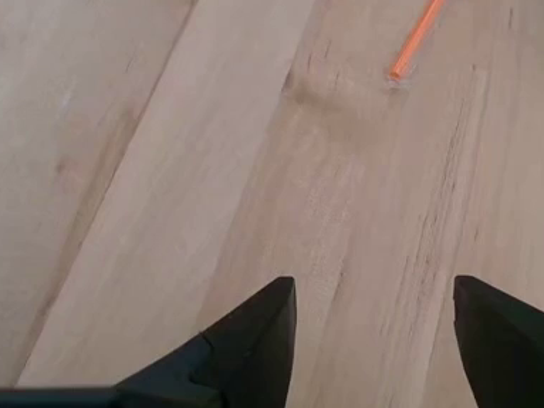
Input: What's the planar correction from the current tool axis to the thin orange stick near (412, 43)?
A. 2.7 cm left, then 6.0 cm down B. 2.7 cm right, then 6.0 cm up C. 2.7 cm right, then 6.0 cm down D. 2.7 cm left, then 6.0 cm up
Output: B
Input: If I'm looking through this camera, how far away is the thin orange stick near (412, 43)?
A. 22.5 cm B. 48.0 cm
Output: A
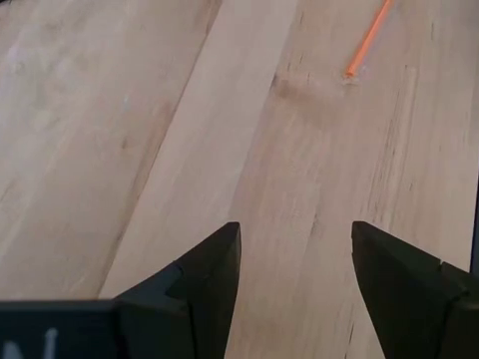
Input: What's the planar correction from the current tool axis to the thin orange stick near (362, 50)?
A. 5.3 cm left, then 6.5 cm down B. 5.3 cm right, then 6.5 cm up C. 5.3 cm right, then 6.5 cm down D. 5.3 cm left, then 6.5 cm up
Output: B
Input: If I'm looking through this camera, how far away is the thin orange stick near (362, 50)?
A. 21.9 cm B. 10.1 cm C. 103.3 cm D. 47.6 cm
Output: A
